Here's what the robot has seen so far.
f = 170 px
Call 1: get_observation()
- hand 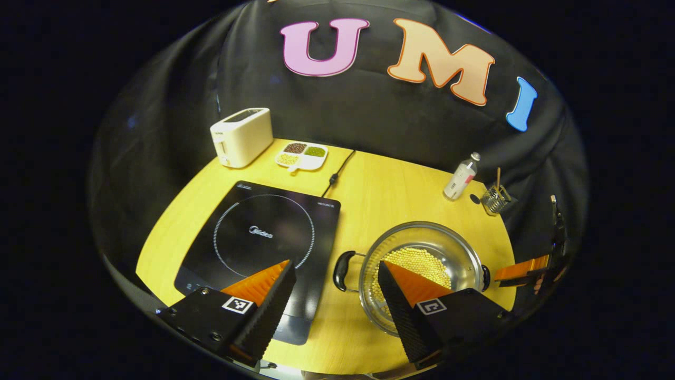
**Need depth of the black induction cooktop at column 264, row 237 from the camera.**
Approx. 26.5 centimeters.

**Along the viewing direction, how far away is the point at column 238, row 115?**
Approx. 42.5 centimeters.

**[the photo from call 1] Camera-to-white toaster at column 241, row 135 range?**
Approx. 39.4 centimeters.

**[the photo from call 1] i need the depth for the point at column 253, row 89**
Approx. 47.1 centimeters.

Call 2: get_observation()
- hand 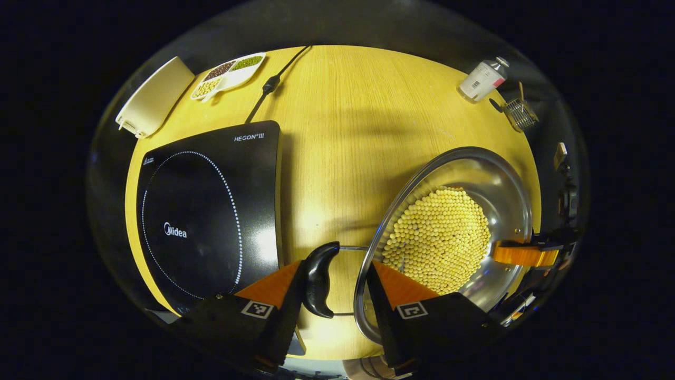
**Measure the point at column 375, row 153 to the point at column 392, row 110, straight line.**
Approx. 8.9 centimeters.

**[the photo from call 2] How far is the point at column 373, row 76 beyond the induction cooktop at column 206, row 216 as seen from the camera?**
Approx. 9.5 centimeters.

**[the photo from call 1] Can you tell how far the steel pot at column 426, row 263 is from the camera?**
Approx. 29.2 centimeters.

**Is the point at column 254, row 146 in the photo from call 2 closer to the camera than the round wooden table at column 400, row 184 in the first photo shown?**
Yes.

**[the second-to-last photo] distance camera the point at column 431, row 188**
Approx. 50.8 centimeters.

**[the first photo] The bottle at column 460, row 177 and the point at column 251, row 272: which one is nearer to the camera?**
The point at column 251, row 272.

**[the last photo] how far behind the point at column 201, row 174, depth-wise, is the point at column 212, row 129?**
Approx. 6.0 centimeters.

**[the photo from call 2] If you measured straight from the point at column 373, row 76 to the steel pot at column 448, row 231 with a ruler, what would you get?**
Approx. 29.4 centimeters.

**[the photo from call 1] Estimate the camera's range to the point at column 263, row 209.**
Approx. 30.9 centimeters.

